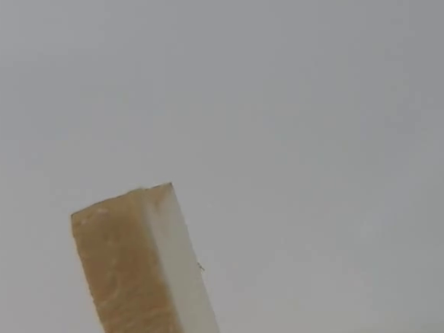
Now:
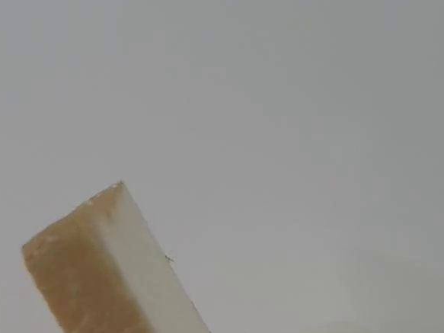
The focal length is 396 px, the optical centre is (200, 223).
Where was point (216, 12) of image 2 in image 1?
[292, 141]
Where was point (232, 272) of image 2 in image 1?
[287, 301]
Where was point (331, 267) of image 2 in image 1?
[353, 297]
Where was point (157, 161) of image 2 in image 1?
[238, 228]
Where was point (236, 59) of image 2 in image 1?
[303, 173]
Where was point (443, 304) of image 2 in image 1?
[416, 317]
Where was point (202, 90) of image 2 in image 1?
[278, 187]
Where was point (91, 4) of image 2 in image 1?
[192, 111]
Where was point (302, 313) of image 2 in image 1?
[333, 326]
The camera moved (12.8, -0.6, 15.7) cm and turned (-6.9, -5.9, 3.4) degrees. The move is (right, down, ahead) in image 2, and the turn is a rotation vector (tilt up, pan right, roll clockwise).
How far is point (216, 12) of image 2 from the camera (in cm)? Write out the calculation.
Same point in image 1: (292, 141)
Lens distortion: too large to triangulate
Depth ≈ 24.8 cm
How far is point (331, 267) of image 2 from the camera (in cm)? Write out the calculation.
Same point in image 1: (353, 297)
Lens distortion: too large to triangulate
Depth ≈ 23.9 cm
